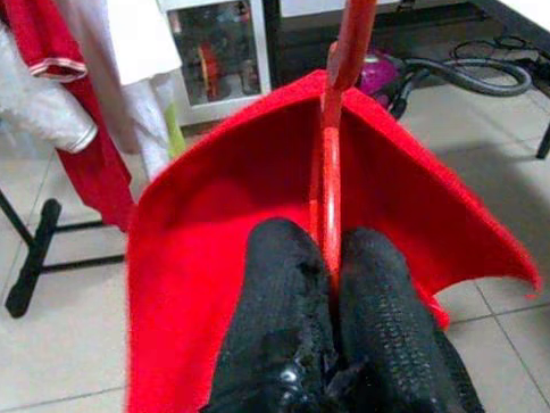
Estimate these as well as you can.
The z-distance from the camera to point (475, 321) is 90.5cm.
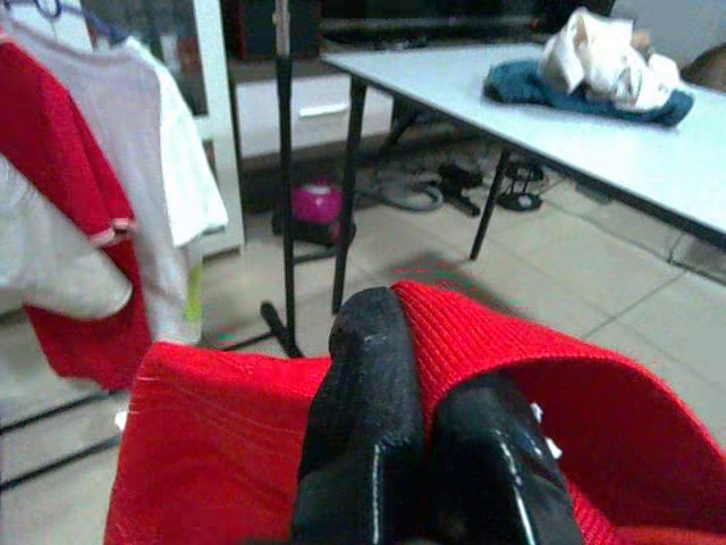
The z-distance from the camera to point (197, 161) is 64.2cm.
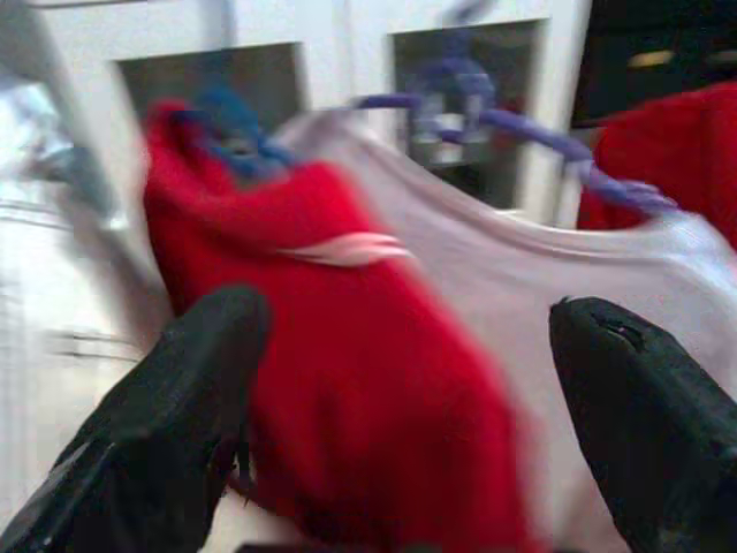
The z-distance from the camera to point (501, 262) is 21.4cm.
